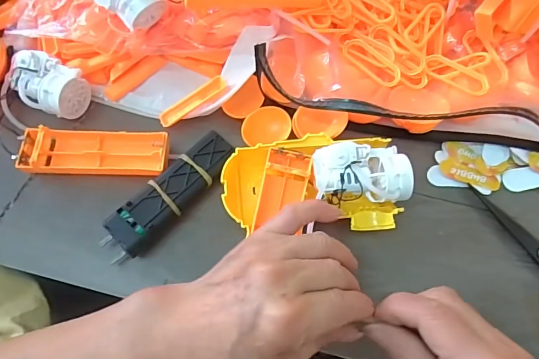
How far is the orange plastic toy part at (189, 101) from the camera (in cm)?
33.3
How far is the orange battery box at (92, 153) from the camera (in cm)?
31.2
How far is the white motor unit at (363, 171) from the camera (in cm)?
30.2
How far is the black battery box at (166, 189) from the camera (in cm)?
29.9
